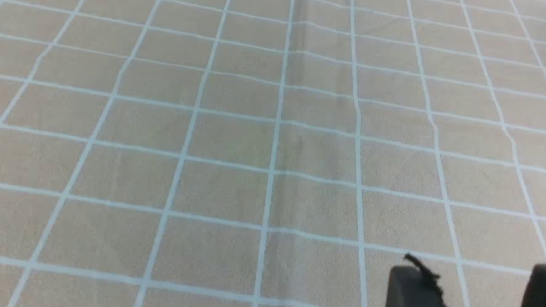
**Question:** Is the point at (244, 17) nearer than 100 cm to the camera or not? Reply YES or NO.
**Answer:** YES

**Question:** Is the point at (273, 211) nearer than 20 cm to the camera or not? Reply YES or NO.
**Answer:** NO

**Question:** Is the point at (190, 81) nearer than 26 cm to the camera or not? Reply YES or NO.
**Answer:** NO

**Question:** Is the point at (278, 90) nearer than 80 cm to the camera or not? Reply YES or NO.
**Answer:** YES

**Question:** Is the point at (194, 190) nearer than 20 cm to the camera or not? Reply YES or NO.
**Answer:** NO

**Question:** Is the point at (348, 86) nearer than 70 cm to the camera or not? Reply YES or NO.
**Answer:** YES

